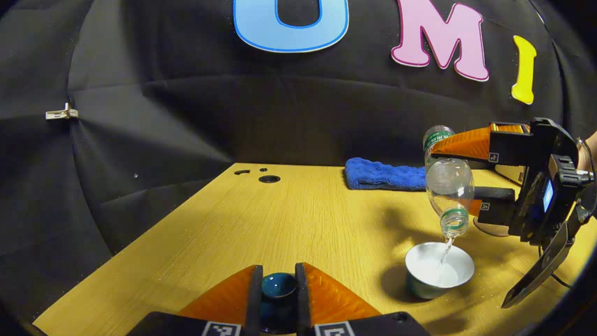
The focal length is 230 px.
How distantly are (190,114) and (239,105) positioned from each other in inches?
6.13

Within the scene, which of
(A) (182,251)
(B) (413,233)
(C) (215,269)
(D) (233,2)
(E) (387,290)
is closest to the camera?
(E) (387,290)

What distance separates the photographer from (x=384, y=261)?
0.24m

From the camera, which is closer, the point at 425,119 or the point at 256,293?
the point at 256,293

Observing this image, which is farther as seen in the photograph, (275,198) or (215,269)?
(275,198)

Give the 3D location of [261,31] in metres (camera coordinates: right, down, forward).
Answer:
(-0.079, -0.377, 0.443)

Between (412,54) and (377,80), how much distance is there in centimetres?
13.5

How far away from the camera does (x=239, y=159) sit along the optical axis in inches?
26.04

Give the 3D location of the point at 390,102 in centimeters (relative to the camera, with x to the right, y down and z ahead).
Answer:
(24.5, -19.1, 52.8)

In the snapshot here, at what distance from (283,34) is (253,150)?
378 mm

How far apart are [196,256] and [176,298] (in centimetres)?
8.0

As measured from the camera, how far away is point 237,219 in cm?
35.2

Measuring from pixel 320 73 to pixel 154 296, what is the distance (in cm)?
58.1

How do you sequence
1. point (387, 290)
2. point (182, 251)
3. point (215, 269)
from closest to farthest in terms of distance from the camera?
point (387, 290) < point (215, 269) < point (182, 251)

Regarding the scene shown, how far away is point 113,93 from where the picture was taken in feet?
1.46

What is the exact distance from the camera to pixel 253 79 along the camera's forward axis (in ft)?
1.71

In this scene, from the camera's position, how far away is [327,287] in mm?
105

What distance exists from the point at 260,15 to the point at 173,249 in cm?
58.6

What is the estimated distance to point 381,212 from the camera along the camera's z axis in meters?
0.38

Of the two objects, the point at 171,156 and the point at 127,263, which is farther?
the point at 171,156

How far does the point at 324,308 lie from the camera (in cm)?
8.4

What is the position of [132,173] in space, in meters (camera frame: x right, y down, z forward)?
(-0.501, 0.020, 0.539)

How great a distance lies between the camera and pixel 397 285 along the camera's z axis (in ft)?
0.65
